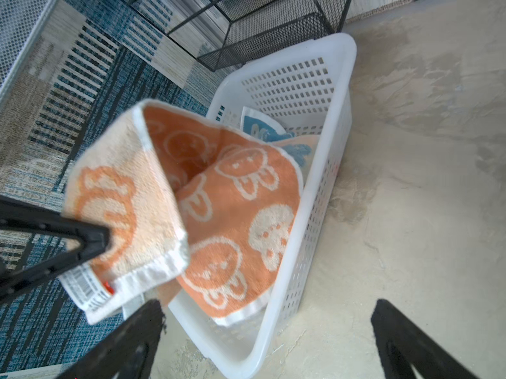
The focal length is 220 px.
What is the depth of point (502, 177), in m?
0.20
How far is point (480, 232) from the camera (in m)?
0.20
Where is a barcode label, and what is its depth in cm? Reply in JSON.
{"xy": [89, 294], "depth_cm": 13.5}
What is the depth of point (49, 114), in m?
0.41
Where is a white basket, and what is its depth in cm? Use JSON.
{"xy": [293, 85], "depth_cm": 32.6}
